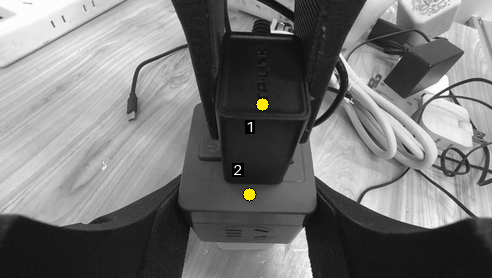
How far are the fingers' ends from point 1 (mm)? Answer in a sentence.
It's 87 mm.
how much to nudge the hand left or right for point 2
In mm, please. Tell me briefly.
Looks like 1 mm right.
